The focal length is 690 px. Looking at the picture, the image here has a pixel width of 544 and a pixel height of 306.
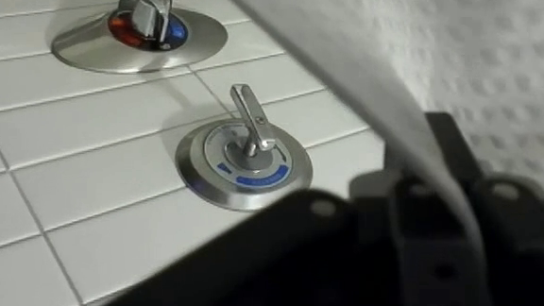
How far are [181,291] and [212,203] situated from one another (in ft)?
1.757

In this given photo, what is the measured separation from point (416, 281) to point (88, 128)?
0.599m

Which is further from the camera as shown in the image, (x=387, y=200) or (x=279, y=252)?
(x=387, y=200)

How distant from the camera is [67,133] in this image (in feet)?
2.134

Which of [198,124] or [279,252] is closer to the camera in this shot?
[279,252]

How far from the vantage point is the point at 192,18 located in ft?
2.716

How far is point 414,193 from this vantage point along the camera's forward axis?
126mm

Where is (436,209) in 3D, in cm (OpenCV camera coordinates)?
(2.9, 1.0, 12.2)

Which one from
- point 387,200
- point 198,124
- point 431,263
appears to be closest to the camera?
point 431,263

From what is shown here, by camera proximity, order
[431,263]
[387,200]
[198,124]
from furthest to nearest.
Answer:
[198,124] > [387,200] > [431,263]

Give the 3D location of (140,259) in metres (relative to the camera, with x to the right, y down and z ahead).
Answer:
(-0.105, 0.084, 0.569)

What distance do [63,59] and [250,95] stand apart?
0.664 feet

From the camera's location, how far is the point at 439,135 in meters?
0.152

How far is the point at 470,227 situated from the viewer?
0.122m

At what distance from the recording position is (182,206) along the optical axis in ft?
2.037

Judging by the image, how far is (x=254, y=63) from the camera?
81.1 centimetres

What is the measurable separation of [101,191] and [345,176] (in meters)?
0.242

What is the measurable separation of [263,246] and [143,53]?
0.664m

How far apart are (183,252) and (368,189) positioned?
0.457 metres

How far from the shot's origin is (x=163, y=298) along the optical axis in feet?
0.322

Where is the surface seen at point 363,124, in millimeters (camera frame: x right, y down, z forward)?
(103, -33, 781)

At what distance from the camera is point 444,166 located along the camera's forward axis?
0.454 feet

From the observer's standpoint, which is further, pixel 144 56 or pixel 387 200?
pixel 144 56
